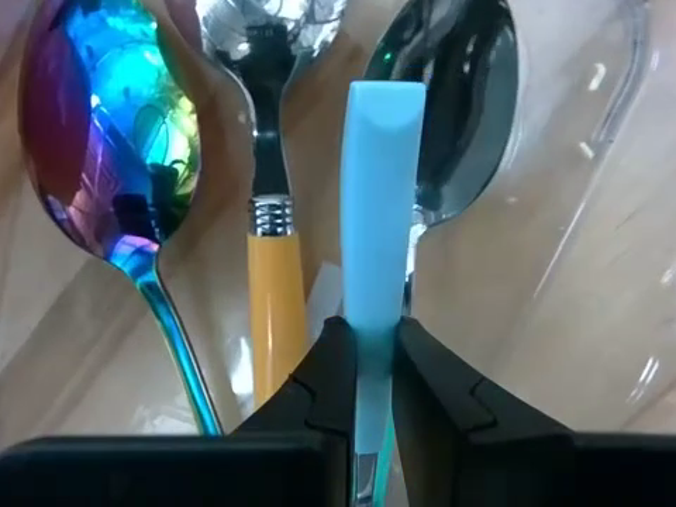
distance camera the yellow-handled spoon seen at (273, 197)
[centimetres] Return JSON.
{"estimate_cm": 10.8}
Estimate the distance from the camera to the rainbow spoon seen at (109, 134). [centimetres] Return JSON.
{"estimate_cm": 10.1}
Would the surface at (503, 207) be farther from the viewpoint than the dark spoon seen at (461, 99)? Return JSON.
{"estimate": true}
